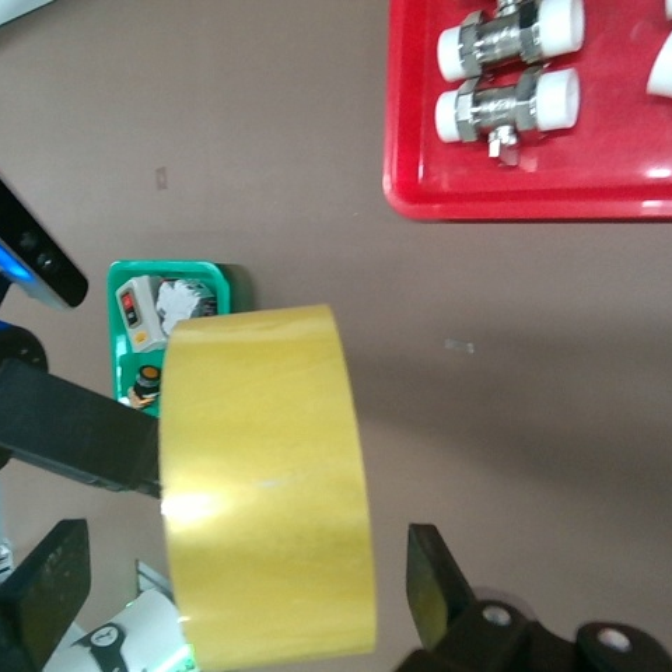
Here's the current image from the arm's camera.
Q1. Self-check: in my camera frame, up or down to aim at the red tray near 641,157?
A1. up

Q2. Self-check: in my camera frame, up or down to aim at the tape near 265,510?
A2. up

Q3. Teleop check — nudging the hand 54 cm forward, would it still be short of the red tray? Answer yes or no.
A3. no

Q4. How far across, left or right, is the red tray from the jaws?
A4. right: 27.4 cm

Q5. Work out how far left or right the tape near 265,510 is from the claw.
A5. right: 0.5 cm

